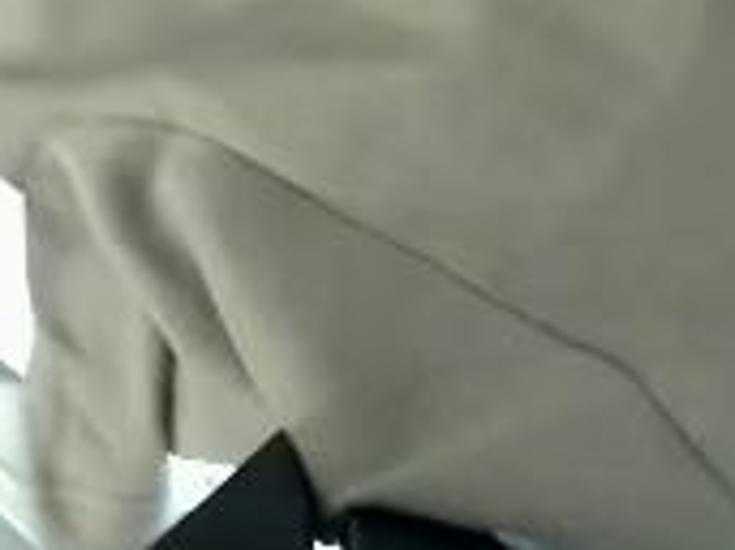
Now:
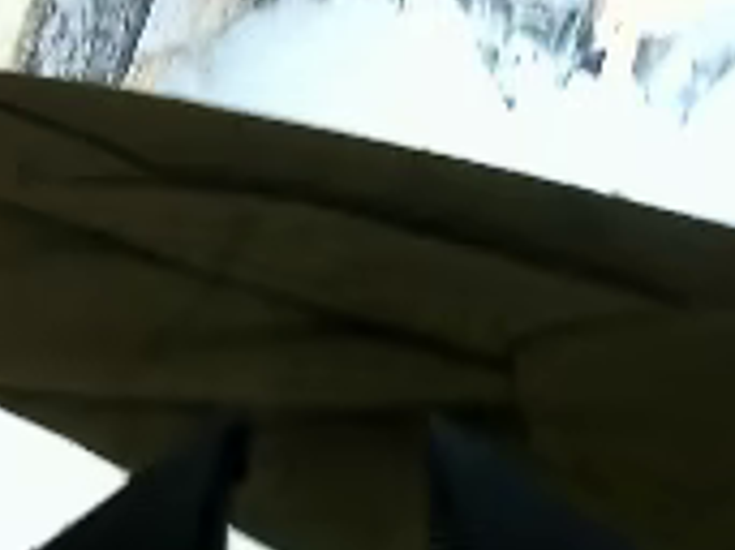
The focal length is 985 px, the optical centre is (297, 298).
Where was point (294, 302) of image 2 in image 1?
out of view
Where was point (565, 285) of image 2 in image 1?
out of view
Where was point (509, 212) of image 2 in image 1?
out of view
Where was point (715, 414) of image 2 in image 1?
out of view
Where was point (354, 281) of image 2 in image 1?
out of view
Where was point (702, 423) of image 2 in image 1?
out of view
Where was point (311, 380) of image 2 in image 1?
out of view
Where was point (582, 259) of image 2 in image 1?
out of view
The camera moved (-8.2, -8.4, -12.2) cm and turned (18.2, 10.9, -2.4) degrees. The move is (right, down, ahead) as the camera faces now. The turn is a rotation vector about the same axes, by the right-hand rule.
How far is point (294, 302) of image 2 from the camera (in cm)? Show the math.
Match in image 1: out of view, so can't triangulate
Depth by eye: about 34.2 cm
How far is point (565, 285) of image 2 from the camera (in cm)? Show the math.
Match in image 1: out of view, so can't triangulate
Depth by eye: about 31.5 cm
